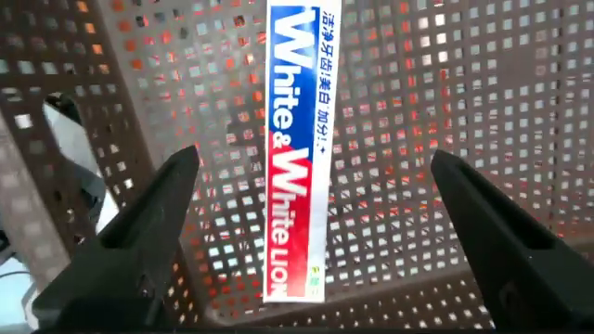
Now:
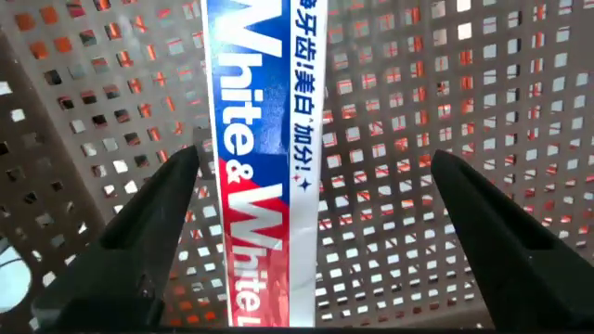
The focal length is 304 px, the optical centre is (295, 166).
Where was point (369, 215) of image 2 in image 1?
[362, 192]
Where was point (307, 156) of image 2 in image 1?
[325, 130]
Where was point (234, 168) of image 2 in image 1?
[278, 137]
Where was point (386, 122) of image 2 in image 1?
[375, 122]
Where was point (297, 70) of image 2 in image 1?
[321, 76]
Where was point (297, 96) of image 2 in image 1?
[320, 92]
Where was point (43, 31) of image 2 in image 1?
[141, 50]
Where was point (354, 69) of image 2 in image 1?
[351, 82]
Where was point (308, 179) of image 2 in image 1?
[325, 146]
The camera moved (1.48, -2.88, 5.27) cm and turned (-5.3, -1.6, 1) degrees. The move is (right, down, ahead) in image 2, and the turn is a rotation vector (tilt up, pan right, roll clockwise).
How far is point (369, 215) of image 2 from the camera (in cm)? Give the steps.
Match in image 1: (362, 192)
Lens distortion: small
With the camera's turn undone = (362, 192) rotated by (5.3, 1.6, -1) degrees = (371, 163)
Parallax in y = 163 - 215 = -52 px
Pixels from centre = 163 - 166 = -3 px
Depth = (focal length * move down - pixels from centre * move ahead) / parallax = (304 * (-2.88) - (-3) * 5.27) / (-52) = (-875.52 - (-15.81)) / (-52) = -859.71 / (-52) = 16.5 cm
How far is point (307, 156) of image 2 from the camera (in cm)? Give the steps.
Match in image 1: (325, 130)
Lens distortion: small
With the camera's turn undone = (325, 130) rotated by (5.3, 1.6, -1) degrees = (333, 100)
Parallax in y = 100 - 156 = -56 px
Pixels from centre = 100 - 166 = -66 px
Depth = (focal length * move down - pixels from centre * move ahead) / parallax = (304 * (-2.88) - (-66) * 5.27) / (-56) = (-875.52 - (-347.82)) / (-56) = -527.7 / (-56) = 9.4 cm
